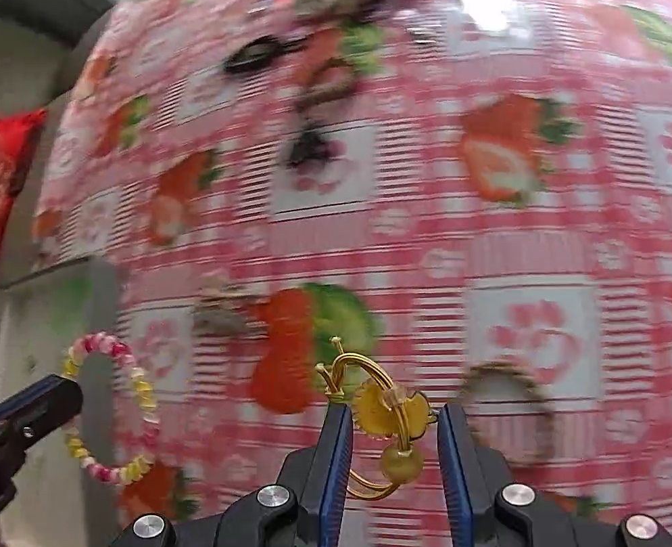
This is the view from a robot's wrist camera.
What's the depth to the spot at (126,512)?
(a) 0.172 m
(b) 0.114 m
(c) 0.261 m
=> c
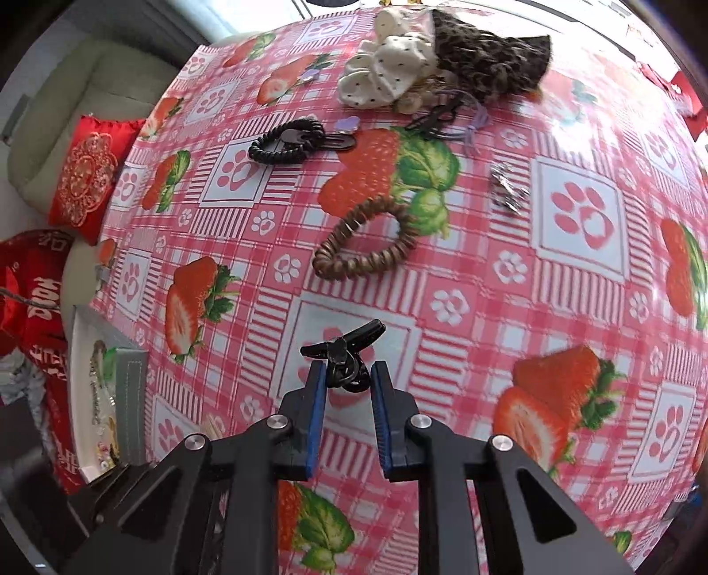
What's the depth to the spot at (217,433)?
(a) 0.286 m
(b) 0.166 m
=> b
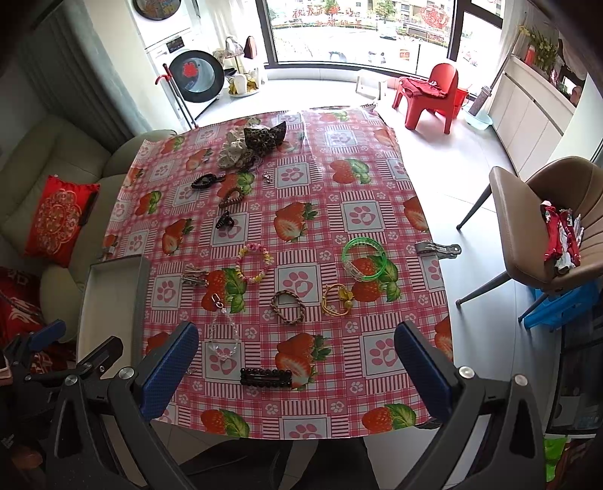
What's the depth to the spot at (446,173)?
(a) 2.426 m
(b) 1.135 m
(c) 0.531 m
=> b
